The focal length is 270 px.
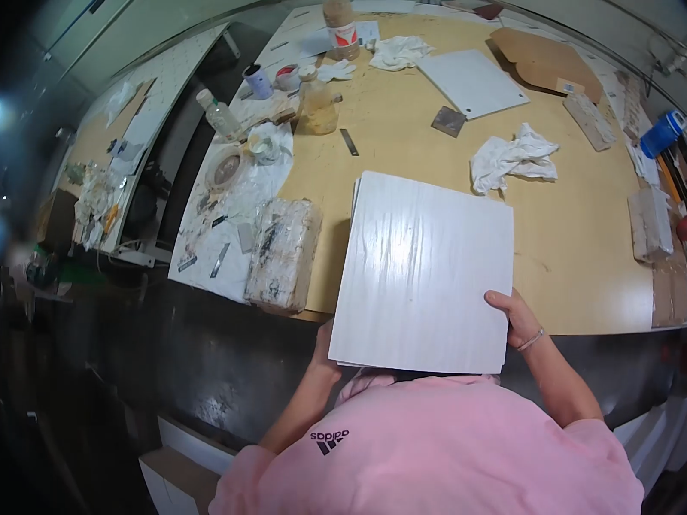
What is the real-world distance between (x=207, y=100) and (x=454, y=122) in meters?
0.646

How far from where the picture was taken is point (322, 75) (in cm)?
67.5

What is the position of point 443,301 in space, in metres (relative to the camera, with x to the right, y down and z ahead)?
(0.143, 0.064, 0.358)

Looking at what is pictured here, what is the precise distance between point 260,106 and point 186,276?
0.569 meters

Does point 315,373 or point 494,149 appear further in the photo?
point 494,149

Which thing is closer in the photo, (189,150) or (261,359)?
(261,359)

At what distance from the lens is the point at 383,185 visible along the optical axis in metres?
0.388

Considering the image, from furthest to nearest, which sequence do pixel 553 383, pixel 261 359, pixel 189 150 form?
1. pixel 189 150
2. pixel 261 359
3. pixel 553 383

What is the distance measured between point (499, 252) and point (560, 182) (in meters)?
0.396

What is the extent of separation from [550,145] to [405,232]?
523 mm

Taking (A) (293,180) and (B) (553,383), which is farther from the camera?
(A) (293,180)

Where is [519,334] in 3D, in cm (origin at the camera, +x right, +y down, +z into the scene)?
(27.4, 12.5, 33.7)

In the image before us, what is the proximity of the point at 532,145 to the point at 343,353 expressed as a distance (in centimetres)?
62.1

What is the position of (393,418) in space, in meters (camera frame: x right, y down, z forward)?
(0.048, 0.168, 0.234)

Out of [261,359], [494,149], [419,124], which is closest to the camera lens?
[494,149]

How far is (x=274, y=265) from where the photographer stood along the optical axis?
18.46 inches

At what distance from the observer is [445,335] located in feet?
1.148

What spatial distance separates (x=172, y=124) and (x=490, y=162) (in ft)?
5.872

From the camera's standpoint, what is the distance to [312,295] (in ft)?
1.807

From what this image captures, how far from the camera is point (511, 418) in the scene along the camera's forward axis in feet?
0.641

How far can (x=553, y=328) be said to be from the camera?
1.536ft

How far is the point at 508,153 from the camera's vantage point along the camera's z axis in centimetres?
48.3

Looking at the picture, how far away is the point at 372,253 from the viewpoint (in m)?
0.368
